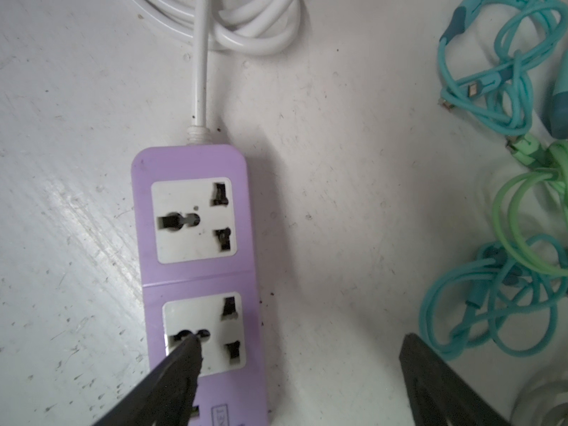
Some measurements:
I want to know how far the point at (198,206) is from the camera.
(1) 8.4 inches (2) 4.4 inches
(2)
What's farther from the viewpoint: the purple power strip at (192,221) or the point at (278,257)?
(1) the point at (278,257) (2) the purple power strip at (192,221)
(1)
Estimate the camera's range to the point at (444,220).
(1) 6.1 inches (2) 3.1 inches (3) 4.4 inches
(1)
